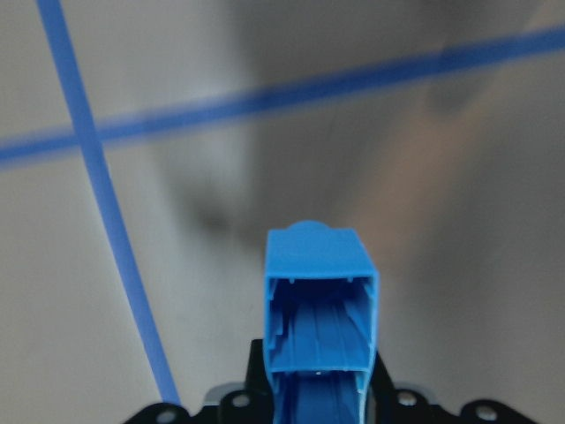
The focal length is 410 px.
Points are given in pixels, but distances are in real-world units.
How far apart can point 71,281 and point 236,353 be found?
8.9cm

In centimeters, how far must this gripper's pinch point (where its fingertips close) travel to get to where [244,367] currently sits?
6.8

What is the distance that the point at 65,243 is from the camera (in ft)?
0.635

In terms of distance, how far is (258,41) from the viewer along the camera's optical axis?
0.169 m

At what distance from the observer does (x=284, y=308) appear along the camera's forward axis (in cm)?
13.9

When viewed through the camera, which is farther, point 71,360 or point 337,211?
point 71,360

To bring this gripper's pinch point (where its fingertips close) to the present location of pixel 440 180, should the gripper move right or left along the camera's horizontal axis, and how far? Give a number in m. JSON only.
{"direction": "right", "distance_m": 0.058}

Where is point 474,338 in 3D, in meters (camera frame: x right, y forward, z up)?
(0.097, 0.209, -0.064)

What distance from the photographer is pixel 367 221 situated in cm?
19.1

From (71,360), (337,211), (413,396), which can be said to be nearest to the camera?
(413,396)

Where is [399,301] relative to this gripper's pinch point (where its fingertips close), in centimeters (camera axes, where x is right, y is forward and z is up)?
(4.4, 4.2, 1.4)

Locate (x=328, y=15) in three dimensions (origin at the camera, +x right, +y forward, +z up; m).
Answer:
(0.018, 0.166, 0.081)

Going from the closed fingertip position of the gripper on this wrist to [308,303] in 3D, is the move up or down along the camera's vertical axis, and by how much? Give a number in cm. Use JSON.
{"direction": "up", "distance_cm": 2.6}

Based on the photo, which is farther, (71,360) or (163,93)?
(71,360)

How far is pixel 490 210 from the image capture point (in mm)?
189

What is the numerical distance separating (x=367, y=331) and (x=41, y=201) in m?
0.156

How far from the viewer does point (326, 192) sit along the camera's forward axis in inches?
7.35

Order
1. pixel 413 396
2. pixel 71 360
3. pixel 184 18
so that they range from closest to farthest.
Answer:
pixel 413 396
pixel 184 18
pixel 71 360

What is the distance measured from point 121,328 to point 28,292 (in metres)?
0.048

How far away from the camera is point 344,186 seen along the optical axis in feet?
0.609

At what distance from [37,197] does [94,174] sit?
0.029 meters

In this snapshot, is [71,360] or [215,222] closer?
[215,222]

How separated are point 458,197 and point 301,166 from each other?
0.073 meters

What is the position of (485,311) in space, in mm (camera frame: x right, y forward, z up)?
(100, 204, -49)

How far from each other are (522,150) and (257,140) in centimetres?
11.7

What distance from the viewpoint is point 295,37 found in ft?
0.557

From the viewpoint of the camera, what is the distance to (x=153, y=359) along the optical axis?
21.3 centimetres
